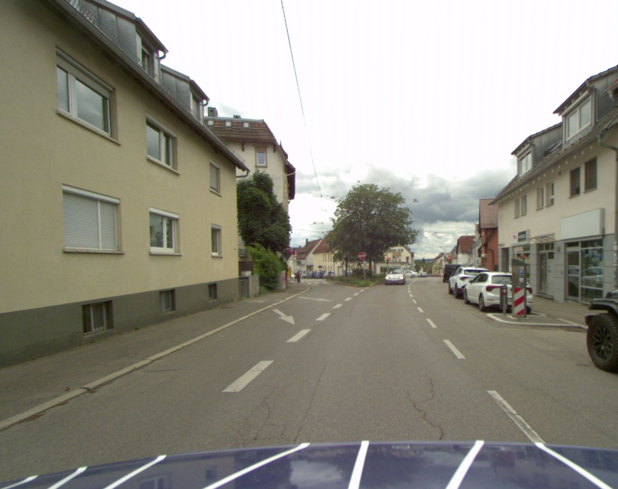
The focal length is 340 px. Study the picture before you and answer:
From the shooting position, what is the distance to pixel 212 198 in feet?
51.8

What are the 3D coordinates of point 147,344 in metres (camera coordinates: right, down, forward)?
(-3.79, 2.46, 8.82)

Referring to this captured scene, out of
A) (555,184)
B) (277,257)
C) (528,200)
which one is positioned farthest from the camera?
(277,257)

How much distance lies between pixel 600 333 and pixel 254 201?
24.2m

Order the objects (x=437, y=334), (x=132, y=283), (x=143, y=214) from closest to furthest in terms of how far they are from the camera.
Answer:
1. (x=437, y=334)
2. (x=132, y=283)
3. (x=143, y=214)

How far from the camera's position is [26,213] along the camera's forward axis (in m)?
7.38

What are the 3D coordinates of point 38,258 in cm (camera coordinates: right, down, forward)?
(-508, 32, 753)

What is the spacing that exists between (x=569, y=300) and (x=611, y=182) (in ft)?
17.3

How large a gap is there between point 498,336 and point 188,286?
10.7 m

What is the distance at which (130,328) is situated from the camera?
9.99 meters

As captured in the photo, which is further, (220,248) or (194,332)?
(220,248)

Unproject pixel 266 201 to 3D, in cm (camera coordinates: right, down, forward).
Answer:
(-293, -314, 2694)

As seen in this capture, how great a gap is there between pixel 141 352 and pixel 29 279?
2395 mm

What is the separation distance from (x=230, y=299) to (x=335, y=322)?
8.20 m

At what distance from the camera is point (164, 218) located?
39.6 ft

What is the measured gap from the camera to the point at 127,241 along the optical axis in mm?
10135

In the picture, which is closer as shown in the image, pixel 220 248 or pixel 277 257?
pixel 220 248

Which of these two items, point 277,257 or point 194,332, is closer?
point 194,332

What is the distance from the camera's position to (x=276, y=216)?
1135 inches

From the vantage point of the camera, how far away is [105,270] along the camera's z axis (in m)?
9.24

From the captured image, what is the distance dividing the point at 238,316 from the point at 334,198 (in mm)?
27573

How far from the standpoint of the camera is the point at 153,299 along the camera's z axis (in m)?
11.1

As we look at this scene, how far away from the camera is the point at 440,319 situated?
33.8 feet
